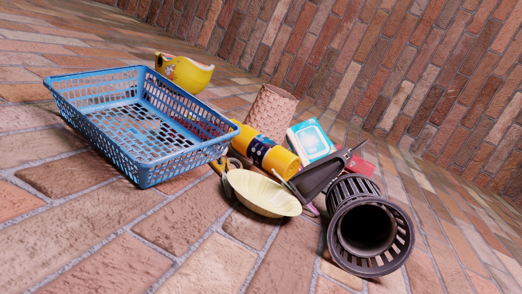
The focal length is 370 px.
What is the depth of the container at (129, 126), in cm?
80.6
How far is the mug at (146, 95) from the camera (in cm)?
103.5
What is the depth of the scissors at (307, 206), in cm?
92.2
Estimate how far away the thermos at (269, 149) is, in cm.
100.8
